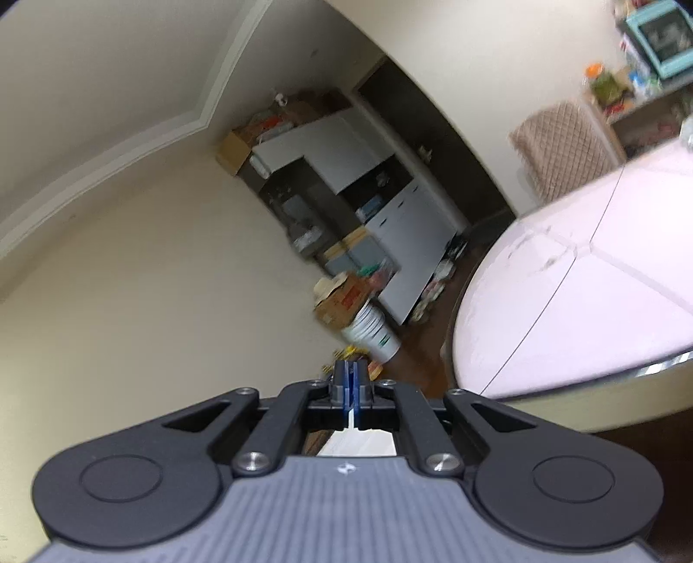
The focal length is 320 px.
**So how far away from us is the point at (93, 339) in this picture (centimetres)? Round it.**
163 cm

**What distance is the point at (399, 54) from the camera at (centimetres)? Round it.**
151 cm

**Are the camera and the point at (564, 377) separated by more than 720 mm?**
no

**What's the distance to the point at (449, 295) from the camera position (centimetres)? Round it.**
275 cm

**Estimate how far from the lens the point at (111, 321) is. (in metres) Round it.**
1.75 m

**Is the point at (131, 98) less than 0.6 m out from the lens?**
no

